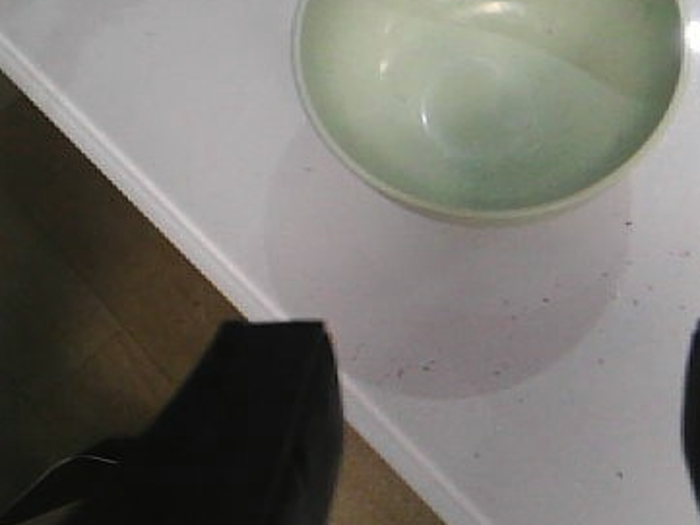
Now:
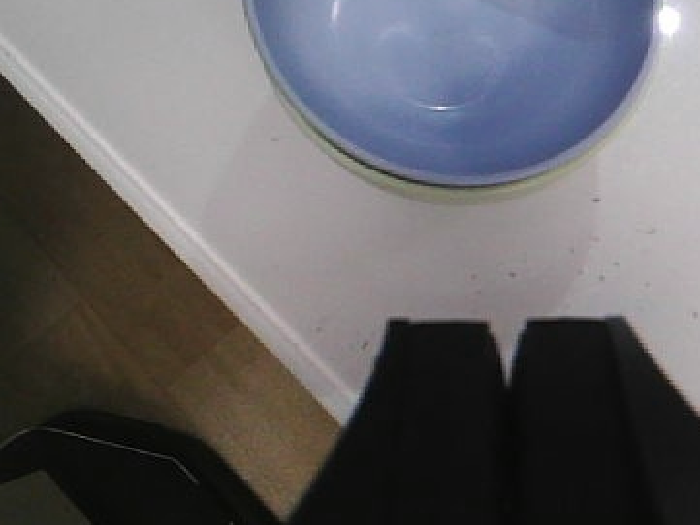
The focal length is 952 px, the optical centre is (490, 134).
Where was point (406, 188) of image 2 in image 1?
[438, 217]
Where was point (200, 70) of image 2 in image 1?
[234, 103]
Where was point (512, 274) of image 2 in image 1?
[546, 299]
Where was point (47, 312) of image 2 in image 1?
[87, 341]
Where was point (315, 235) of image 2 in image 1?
[349, 264]
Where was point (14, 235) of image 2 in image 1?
[54, 265]
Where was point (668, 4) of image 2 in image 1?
[696, 24]
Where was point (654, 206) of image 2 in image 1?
[687, 228]
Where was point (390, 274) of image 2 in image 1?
[425, 301]
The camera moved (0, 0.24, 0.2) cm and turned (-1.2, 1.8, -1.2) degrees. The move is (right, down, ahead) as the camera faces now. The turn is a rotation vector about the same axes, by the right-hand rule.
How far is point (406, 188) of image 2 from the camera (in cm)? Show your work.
In image 1: (438, 217)
Lens distortion: small
With the camera's turn undone = (438, 217) rotated by (1.2, -1.8, 1.2) degrees = (407, 196)
Shift in y = 196 − 188 = 8 px, too small to triangulate
Estimated depth ≈ 29.9 cm
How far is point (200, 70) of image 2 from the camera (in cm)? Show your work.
In image 1: (234, 103)
Lens distortion: small
With the camera's turn undone = (234, 103) rotated by (1.2, -1.8, 1.2) degrees = (202, 77)
Shift in y = 77 − 70 = 7 px, too small to triangulate
Estimated depth ≈ 36.9 cm
